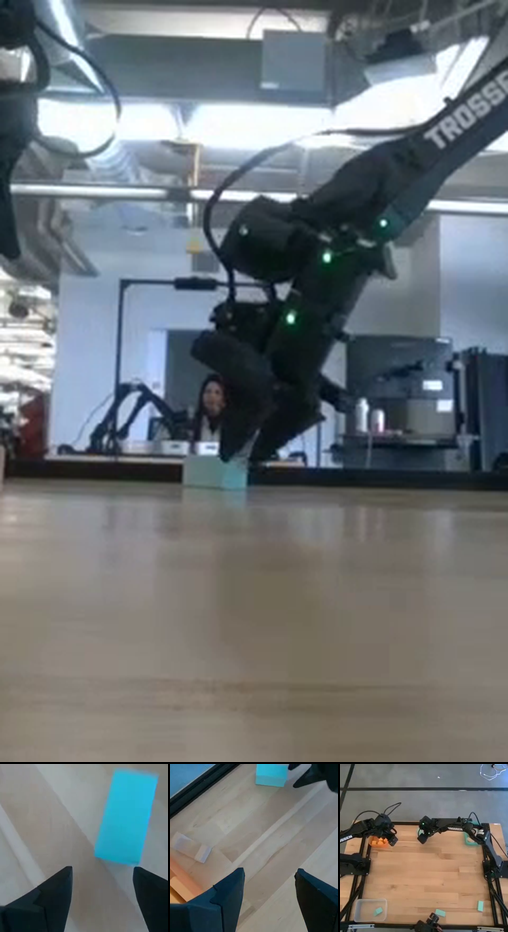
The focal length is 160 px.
Question: Is the spot at (116, 849) or is the spot at (91, 789) the farther one from the camera?
Answer: the spot at (91, 789)

Question: distance from the spot at (9, 870) to the teal block @ (125, 819)? I need it in centimetres. Round it.
Answer: 10 cm

Question: Next: depth of the spot at (9, 870) minus depth of the teal block @ (125, 819). I need it in centimetres. Round it.
Answer: 3 cm

Question: How much distance separates the camera from the spot at (1, 842)? I need it in centimetres. Round it.
Answer: 14 cm

Question: What depth does the camera see the spot at (50, 843) at? I need it in centimetres. Round it.
Answer: 14 cm

Question: For this image, determine the depth of the spot at (129, 887). I need it in centimetres. Round it.
Answer: 13 cm

Question: Let me know the depth of the spot at (61, 791). I need it in centimetres. Round it.
Answer: 15 cm

Question: Work out how far the spot at (50, 843) is from the spot at (116, 849). I need it in centimetres. Round it.
Answer: 6 cm

